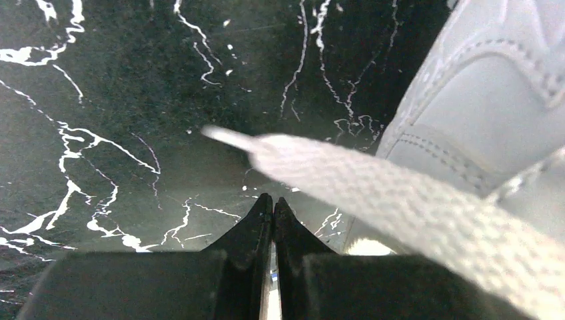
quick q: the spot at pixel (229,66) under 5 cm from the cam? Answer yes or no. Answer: no
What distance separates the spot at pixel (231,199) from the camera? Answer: Around 15.9 cm.
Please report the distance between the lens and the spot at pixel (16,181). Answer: The depth is 10.4 cm.
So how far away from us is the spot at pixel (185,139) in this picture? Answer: Roughly 11.4 cm from the viewpoint.
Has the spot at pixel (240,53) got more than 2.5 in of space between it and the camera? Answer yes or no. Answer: yes
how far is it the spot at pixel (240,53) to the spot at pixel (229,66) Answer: Best guess: 0.6 cm.
